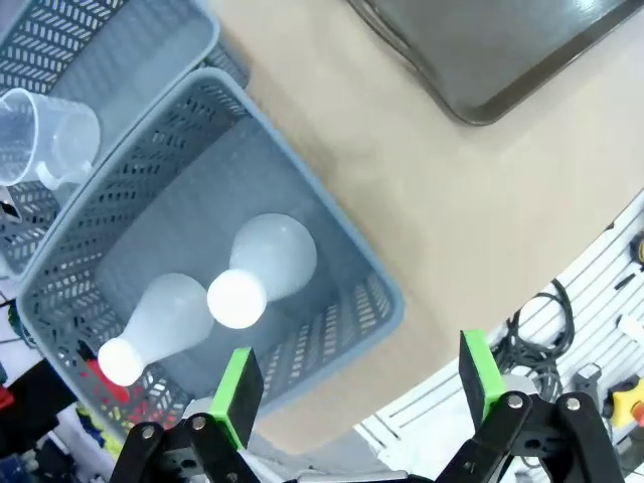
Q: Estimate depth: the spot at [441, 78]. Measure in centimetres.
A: ~31.9 centimetres
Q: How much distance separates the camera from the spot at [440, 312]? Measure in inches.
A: ~14.6 inches
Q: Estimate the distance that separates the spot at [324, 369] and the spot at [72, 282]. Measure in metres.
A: ~0.306 metres
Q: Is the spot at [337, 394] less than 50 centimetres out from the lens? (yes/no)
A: yes
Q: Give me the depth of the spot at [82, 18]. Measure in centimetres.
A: ~28.7 centimetres
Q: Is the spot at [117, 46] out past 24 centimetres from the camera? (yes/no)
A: yes
